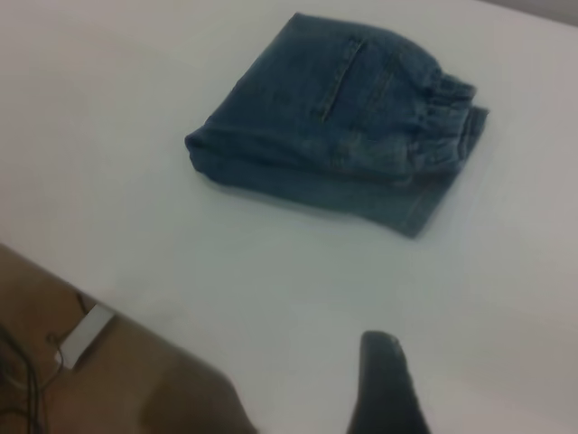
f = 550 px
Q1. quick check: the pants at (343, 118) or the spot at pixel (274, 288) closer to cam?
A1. That's the spot at pixel (274, 288).

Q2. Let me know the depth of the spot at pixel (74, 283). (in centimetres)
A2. Around 51.4 cm.

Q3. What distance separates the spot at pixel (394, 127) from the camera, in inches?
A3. Depth: 21.7 in.

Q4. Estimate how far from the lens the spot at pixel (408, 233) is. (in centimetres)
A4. Looks like 51.2 cm.

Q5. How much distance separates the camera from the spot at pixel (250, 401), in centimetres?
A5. That's 44.3 cm.

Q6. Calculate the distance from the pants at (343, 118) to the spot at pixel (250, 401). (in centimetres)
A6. My estimate is 29.8 cm.

